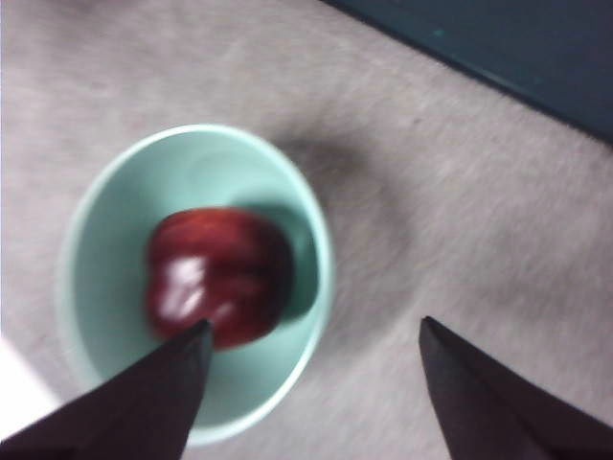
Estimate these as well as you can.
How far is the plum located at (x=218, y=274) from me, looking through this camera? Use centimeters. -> 16.8 centimeters
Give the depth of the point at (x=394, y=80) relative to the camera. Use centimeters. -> 20.7 centimeters
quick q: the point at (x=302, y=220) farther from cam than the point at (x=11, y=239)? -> no
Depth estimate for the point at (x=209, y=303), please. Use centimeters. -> 16.7 centimeters
